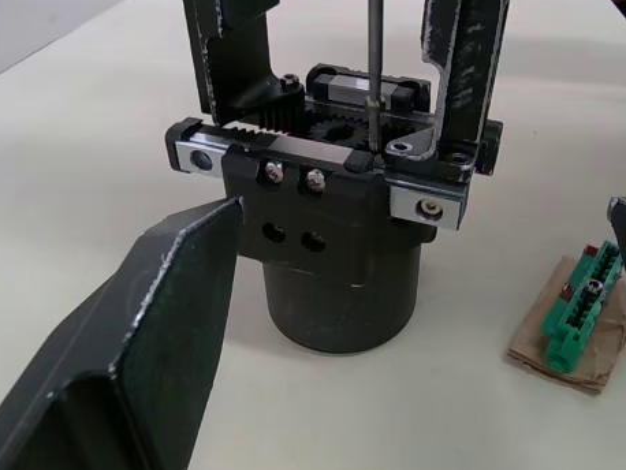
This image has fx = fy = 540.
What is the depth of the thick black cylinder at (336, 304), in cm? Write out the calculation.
Real size ≈ 4.3 cm
Edge pixels: (271, 312), (416, 295)
Size in pixels = √((416 − 271)² + (312 − 295)²) = 146 px
Depth = focal length × real size ÷ size in pixels = 540 × 4.3 ÷ 146 = 15.9 cm
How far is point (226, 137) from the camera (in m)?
0.132
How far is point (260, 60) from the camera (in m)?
0.143
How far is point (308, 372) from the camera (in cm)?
14.9
